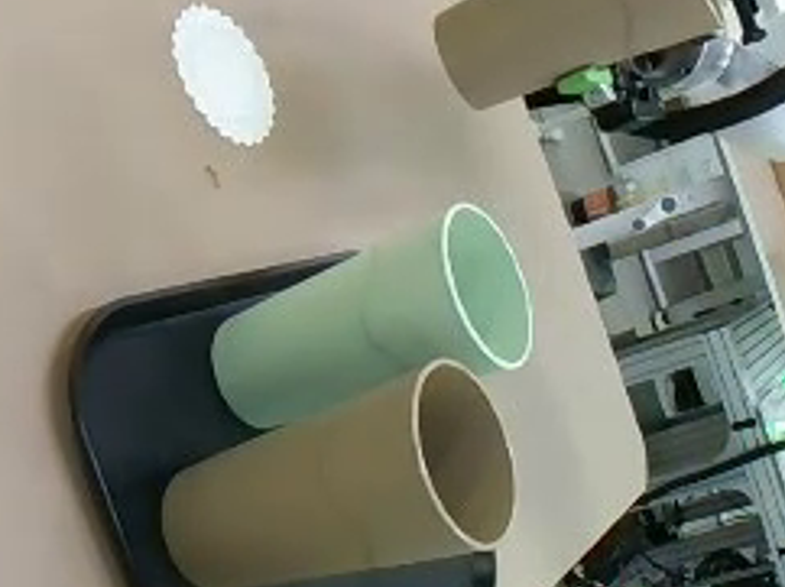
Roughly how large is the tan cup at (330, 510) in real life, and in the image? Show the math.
True size ~ 17.2 cm
Endpoints: (185, 572), (504, 437)
Apparent size = sqrt((504 - 185)**2 + (572 - 437)**2) = 346 px
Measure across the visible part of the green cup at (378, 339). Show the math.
True size ~ 17.3 cm
Endpoints: (234, 412), (519, 269)
Apparent size = sqrt((519 - 234)**2 + (412 - 269)**2) = 319 px
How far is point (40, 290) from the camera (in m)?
0.526
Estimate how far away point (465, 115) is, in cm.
103.8
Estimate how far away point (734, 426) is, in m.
2.777
